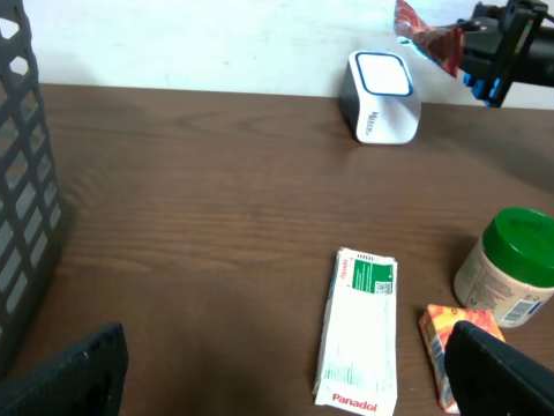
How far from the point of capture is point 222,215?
389mm

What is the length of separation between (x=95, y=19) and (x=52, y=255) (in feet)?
1.230

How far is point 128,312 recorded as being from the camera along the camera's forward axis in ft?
0.973

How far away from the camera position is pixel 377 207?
0.422 metres

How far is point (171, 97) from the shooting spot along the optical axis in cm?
56.8

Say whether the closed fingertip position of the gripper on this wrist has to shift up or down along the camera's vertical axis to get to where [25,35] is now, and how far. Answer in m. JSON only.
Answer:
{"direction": "up", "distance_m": 0.139}

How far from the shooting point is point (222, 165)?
1.484ft

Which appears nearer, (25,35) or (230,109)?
(25,35)

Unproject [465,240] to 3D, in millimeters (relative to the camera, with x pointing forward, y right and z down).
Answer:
(394, 202, 35)

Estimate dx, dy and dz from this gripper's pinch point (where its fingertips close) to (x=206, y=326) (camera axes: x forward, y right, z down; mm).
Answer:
(199, -57, 58)

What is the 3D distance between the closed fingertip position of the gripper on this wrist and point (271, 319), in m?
0.215

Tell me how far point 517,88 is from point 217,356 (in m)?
0.681

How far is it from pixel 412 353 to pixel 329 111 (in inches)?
15.56

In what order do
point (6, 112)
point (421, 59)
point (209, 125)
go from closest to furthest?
point (6, 112) → point (209, 125) → point (421, 59)

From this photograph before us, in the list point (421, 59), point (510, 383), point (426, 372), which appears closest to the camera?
point (510, 383)

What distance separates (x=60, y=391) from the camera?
0.071 metres

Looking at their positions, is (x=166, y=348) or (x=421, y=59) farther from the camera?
(x=421, y=59)

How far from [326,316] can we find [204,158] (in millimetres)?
254

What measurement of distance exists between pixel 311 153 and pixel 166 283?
25.8cm

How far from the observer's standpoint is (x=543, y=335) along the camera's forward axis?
1.027ft

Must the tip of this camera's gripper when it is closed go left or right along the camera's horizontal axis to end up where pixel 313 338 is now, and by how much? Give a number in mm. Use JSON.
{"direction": "right", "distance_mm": 27}

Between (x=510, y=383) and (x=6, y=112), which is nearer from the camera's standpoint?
(x=510, y=383)

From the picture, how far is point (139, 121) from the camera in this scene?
1.668 feet

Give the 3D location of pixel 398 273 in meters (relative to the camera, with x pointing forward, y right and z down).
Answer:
(0.351, 0.115, 0.062)

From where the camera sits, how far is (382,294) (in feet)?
0.995

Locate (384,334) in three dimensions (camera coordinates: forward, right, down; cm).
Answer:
(27.5, 8.0, 9.4)
